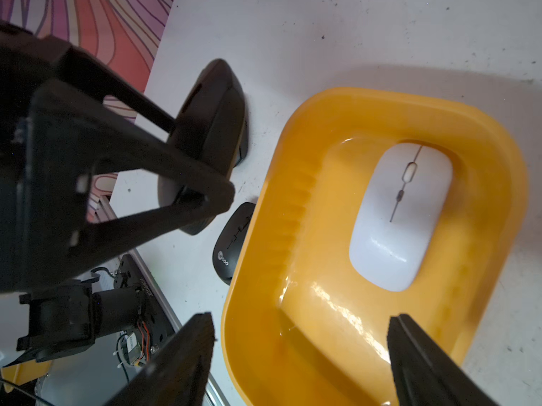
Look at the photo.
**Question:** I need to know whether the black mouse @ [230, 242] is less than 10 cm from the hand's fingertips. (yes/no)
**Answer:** no

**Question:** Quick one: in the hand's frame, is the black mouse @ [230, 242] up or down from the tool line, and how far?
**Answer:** 8.3 cm down

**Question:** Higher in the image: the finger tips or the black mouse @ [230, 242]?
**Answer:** the black mouse @ [230, 242]

